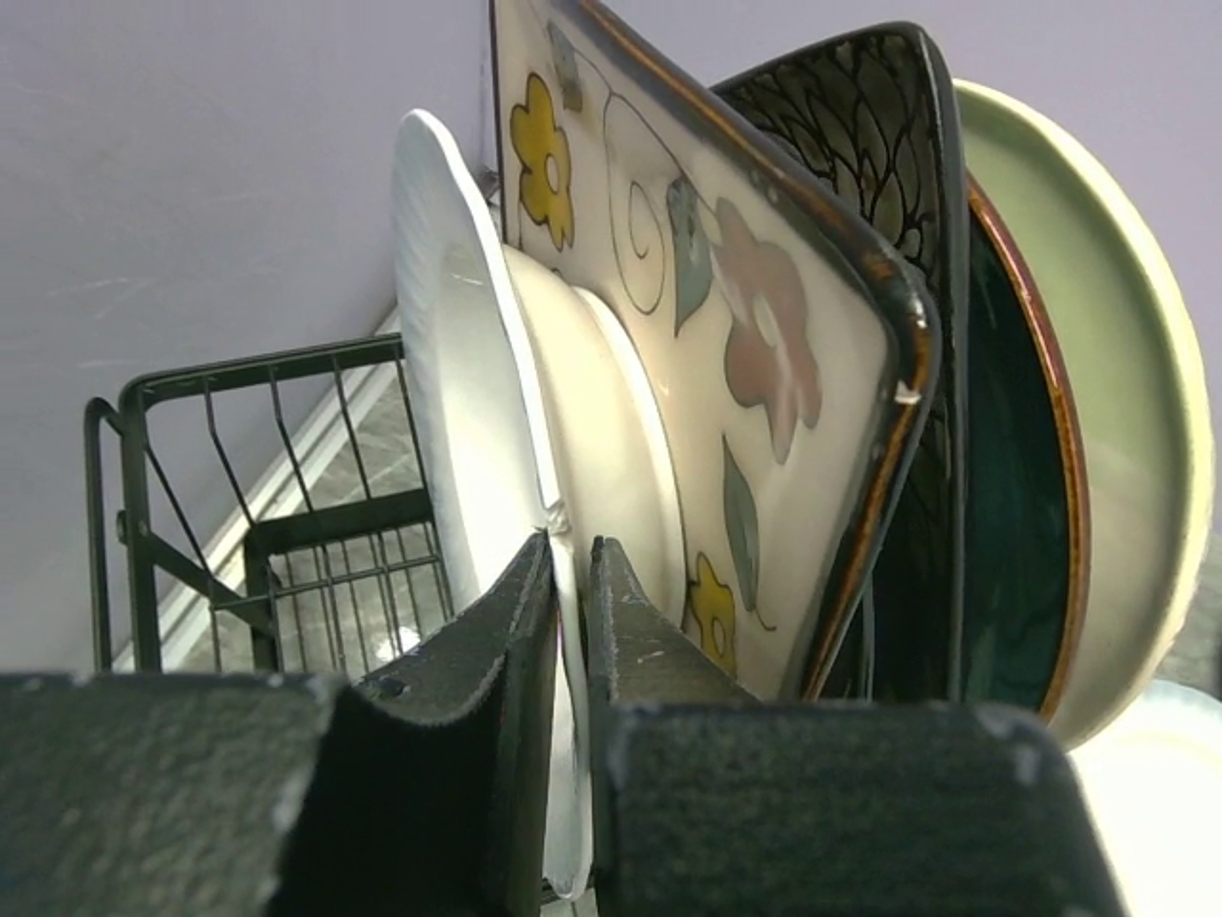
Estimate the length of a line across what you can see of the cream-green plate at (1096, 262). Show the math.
Actual span ~ 12.4 cm
Edges: (1065, 130), (1147, 682)
Span in pixels = sqrt((1147 - 1065)**2 + (682 - 130)**2) = 558 px
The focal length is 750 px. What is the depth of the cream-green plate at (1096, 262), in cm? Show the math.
Depth = focal length * actual span / span in pixels = 750 * 12.4 / 558 = 16.7 cm
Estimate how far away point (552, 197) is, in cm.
22.5
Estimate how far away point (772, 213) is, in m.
0.094
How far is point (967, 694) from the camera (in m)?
0.161
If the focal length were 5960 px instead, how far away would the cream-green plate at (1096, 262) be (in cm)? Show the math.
Depth = focal length * actual span / span in pixels = 5960 * 12.4 / 558 = 132.4 cm
